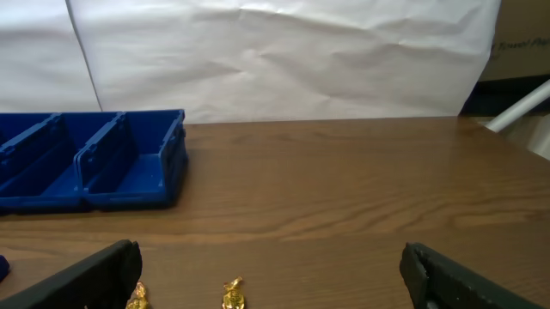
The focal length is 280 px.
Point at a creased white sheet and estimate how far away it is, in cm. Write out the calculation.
Pixel: (247, 60)
Edges: (88, 61), (485, 61)
Apparent size = 485 − 88 = 397 px
Actual size ≈ 80.5 cm
Distance = focal length × actual size / apparent size = 280 × 80.5 / 397 = 56.8 cm
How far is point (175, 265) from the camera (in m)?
0.292
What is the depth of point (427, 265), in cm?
8.6
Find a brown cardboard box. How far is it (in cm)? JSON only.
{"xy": [520, 51], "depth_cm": 61.5}
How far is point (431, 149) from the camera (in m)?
0.518
